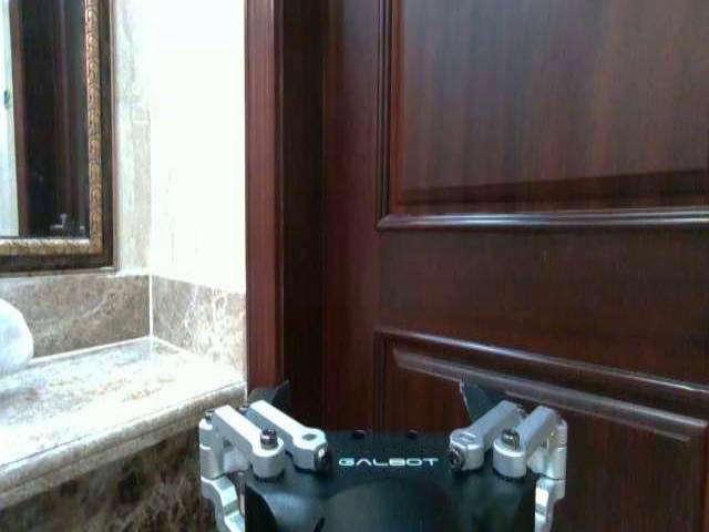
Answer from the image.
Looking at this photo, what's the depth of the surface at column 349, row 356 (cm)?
~64.3 cm
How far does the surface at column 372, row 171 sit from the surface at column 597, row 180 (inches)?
~12.6 in
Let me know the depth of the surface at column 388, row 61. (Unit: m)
~0.584 m
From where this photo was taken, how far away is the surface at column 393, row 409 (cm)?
~59.3 cm
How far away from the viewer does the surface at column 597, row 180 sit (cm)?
~42.1 cm
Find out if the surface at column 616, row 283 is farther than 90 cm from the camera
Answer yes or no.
No
